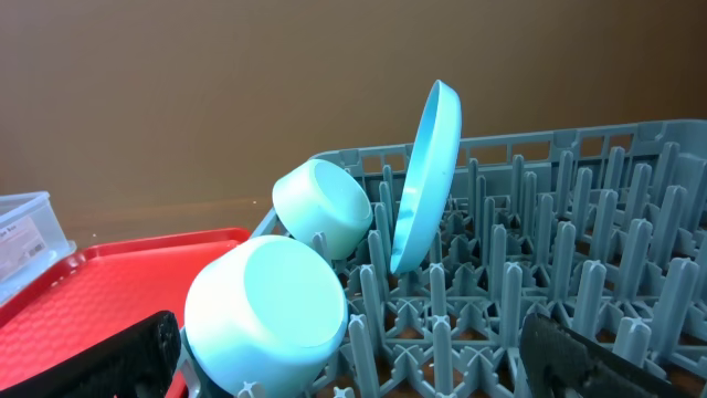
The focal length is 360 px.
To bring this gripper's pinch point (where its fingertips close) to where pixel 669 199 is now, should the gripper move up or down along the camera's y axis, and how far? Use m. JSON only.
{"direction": "up", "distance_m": 0.034}

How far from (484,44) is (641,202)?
302 millimetres

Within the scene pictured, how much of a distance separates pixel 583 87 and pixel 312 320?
1.800 feet

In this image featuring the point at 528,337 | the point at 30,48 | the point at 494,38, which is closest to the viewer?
the point at 528,337

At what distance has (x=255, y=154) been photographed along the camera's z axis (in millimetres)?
641

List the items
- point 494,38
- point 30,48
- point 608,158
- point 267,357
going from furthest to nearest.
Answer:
1. point 30,48
2. point 494,38
3. point 608,158
4. point 267,357

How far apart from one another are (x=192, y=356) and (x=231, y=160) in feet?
1.531

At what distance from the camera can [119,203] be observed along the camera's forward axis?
0.717 m

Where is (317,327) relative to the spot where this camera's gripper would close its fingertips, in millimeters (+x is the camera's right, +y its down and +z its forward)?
(-22, 53, 148)

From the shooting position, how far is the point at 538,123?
57.2 centimetres

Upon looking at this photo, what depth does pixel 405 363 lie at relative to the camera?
27.5 centimetres

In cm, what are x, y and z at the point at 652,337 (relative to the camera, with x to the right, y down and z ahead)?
(22.1, 10.2, 25.9)

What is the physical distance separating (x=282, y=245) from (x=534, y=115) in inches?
19.10

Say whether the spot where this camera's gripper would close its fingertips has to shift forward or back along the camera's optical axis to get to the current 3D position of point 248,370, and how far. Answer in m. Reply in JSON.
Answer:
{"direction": "forward", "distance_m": 0.124}

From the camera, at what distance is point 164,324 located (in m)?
0.087

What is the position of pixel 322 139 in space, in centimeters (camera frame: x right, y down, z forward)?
(-4.8, -10.0, 61.7)

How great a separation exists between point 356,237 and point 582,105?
1.436 ft

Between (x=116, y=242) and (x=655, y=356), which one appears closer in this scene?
(x=655, y=356)

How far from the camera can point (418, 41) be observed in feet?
1.767

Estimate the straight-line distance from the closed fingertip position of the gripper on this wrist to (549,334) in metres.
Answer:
0.048

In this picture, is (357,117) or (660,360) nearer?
(660,360)

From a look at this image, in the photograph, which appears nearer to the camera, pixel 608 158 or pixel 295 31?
pixel 608 158

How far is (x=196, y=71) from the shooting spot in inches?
23.24

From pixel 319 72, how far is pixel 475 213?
331 millimetres

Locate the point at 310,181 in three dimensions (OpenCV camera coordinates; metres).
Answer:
(-0.039, -0.017, 0.364)

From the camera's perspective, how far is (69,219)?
0.718 metres

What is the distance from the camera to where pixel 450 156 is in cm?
26.4
